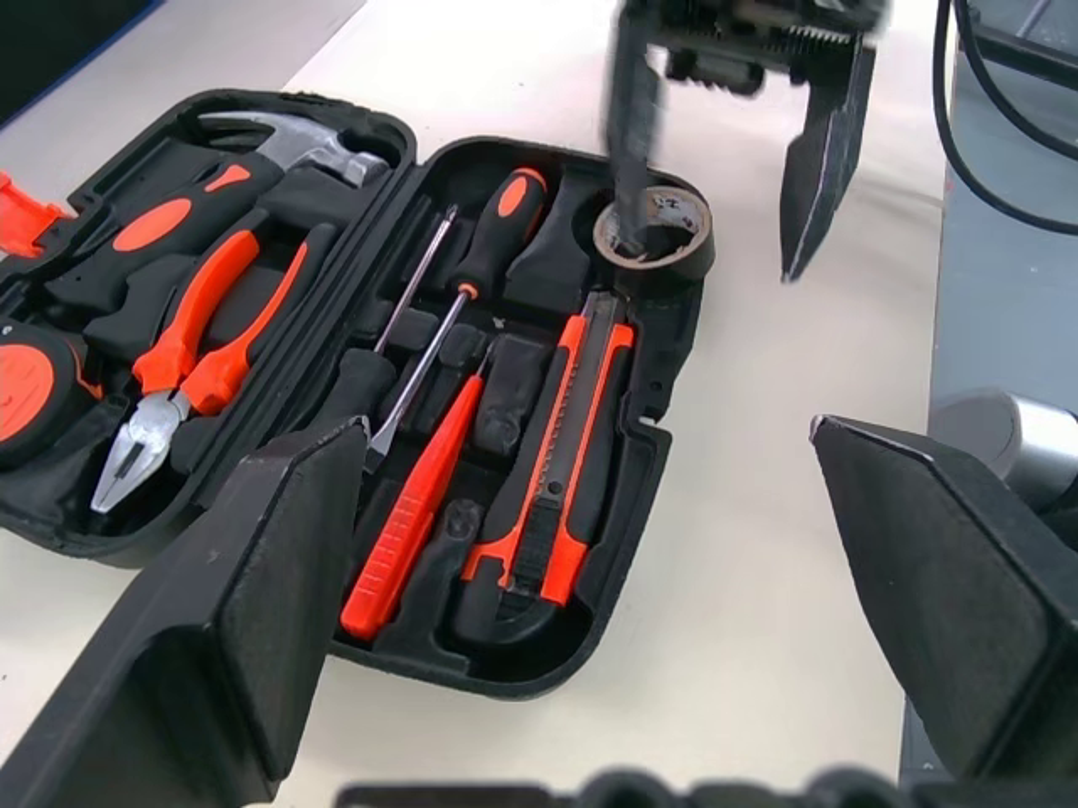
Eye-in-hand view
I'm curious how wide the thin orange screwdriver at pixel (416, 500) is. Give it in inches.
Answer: 0.5 inches
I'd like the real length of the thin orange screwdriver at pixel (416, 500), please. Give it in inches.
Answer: 4.1 inches
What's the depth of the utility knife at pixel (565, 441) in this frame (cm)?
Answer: 24.2 centimetres
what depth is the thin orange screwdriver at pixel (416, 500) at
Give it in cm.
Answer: 22.5 centimetres
